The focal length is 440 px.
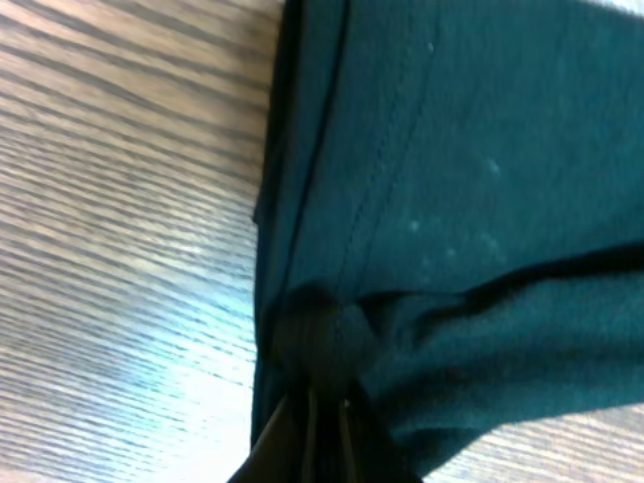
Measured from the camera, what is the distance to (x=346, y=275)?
0.138 meters

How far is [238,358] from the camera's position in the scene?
0.494ft

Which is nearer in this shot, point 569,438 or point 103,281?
point 103,281

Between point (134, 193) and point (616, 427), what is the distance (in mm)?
197

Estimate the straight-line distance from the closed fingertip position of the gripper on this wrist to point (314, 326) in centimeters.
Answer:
4.3

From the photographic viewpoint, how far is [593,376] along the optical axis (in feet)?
0.482

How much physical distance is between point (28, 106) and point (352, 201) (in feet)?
0.322

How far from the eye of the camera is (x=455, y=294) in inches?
5.64

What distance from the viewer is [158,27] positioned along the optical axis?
0.123 metres

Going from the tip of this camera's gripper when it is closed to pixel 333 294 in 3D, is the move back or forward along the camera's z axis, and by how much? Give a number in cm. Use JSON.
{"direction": "forward", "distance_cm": 4.4}

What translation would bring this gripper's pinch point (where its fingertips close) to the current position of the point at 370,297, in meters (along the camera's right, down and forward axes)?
(0.015, -0.016, 0.045)

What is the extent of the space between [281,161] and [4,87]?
0.081 metres

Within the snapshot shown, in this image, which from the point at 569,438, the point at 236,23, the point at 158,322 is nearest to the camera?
the point at 236,23

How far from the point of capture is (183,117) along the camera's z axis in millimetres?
130

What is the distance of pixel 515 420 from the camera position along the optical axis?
153 mm

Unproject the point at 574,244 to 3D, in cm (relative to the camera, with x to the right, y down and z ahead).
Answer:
(8.4, 0.1, 14.3)

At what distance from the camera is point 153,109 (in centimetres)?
12.8

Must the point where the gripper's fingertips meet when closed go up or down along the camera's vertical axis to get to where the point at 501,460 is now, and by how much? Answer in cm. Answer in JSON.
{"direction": "down", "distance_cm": 5.2}

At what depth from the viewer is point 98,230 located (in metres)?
0.137

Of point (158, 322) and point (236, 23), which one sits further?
point (158, 322)

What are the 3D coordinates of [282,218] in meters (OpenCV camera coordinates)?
(-0.012, -0.007, 0.134)

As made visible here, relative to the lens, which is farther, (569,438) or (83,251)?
(569,438)

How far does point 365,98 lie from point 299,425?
0.093m

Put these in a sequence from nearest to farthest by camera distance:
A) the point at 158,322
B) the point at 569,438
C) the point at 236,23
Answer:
the point at 236,23 → the point at 158,322 → the point at 569,438

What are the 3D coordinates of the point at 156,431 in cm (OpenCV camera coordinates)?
(-5.9, 6.8, 15.7)

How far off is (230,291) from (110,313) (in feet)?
0.131
